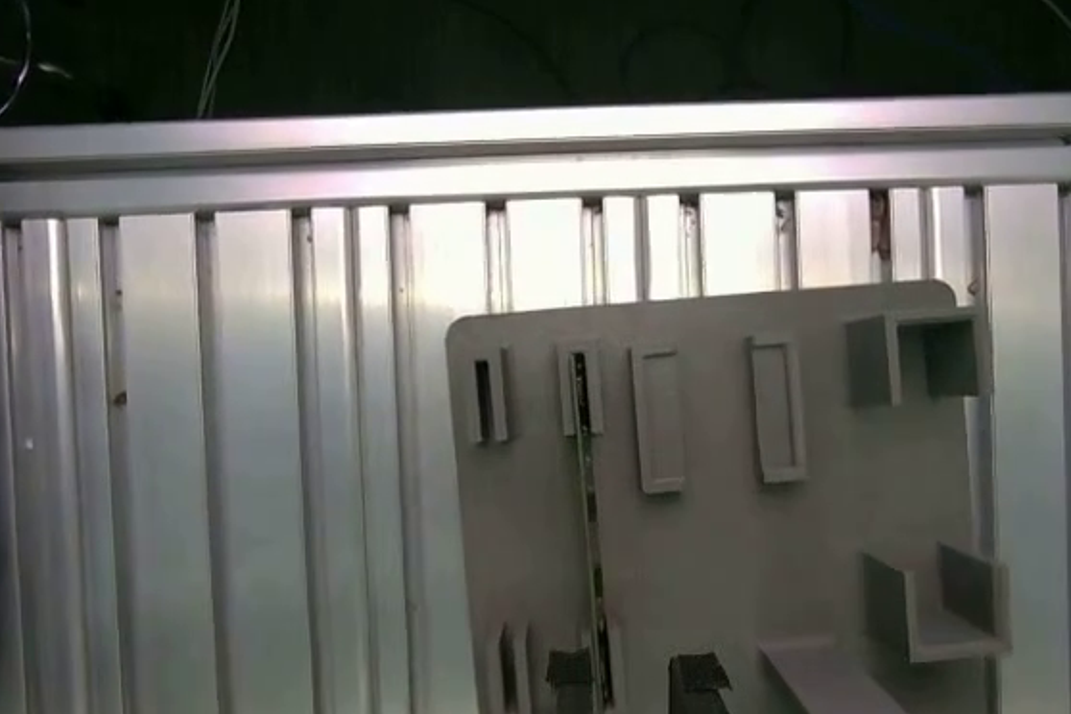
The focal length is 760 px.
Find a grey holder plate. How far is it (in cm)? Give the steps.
Position in the image: (782, 432)
Edge pixels: (469, 582), (972, 539)
Size in the image = sqrt((972 - 469)^2 + (582 - 539)^2) = 505 px
Real size ≈ 20.5 cm
Depth = focal length * real size / size in the image = 760 * 20.5 / 505 = 30.9 cm
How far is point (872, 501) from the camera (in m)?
0.307
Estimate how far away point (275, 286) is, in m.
0.311
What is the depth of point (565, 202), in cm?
31.2
